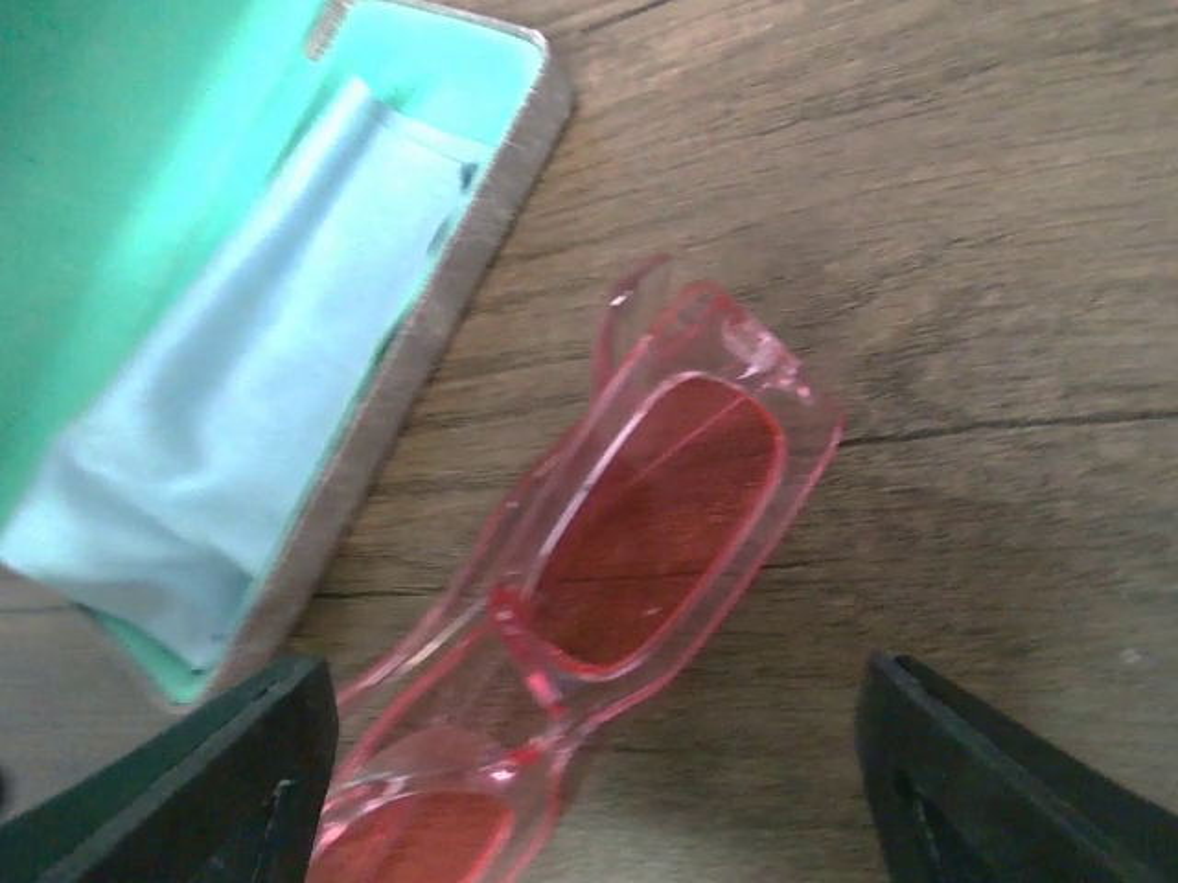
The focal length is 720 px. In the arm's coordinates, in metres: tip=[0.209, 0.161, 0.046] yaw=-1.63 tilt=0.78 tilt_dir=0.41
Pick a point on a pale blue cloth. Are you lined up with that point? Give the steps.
Pale blue cloth: at (161, 504)
Going straight down, the gripper lands at: (677, 680)
Error right in the image ≈ -0.120 m
Error up in the image ≈ 0.035 m
Image right, in the arm's axes = (cos(yaw), sin(yaw)) = (cos(-1.63), sin(-1.63)) = (-0.059, -0.998)
Image up, in the arm's axes = (-sin(yaw), cos(yaw)) = (0.998, -0.059)
Move = error right × image right + error up × image up = -0.120 × (-0.059, -0.998) + 0.035 × (0.998, -0.059) = (0.042, 0.118) m
Goal = tip + move = (0.209, 0.161) + (0.042, 0.118) = (0.251, 0.279) m
Distance to move = √(0.042² + 0.118²) = 0.125 m
Lined up (within 0.02 m)? 0.125 ≥ 0.02, so no
